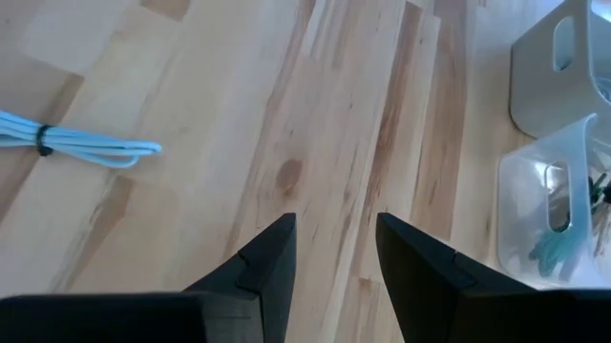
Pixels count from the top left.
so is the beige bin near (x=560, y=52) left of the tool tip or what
no
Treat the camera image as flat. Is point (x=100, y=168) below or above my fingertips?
In the camera image, point (x=100, y=168) is above the fingertips.
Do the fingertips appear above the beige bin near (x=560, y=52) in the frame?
No.
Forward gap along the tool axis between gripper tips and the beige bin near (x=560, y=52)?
Around 8.5 in to go.
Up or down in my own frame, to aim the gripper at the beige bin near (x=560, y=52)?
Move up.
